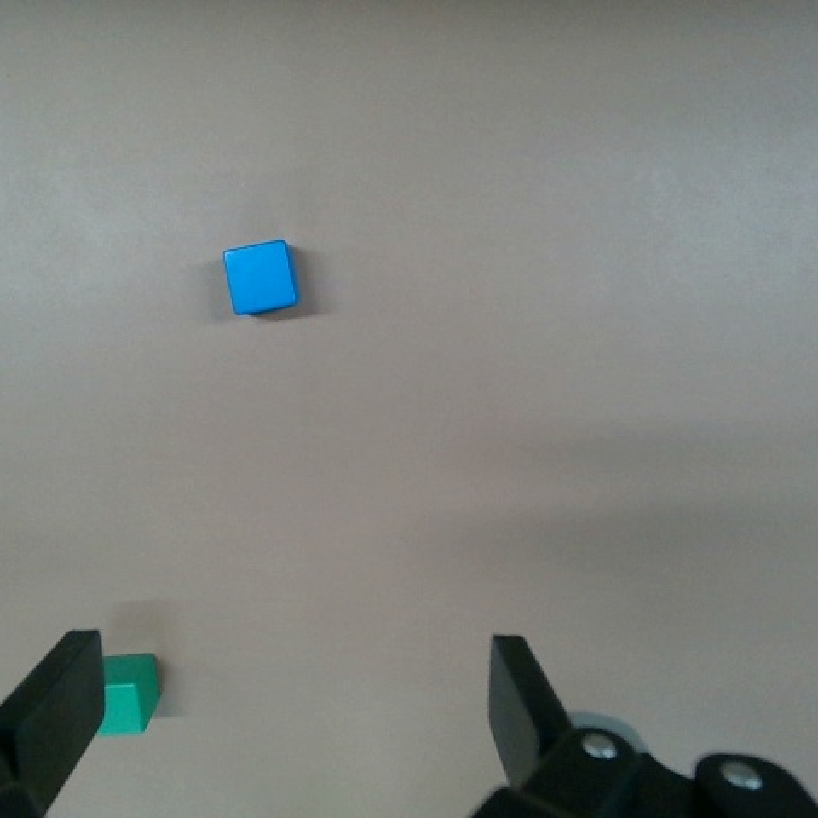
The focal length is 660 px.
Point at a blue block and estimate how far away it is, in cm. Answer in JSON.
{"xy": [261, 276], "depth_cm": 50.3}
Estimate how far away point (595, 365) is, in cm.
55.9
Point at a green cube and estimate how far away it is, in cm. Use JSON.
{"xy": [132, 685], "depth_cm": 56.6}
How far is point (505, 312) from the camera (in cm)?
55.2
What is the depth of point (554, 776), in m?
0.099
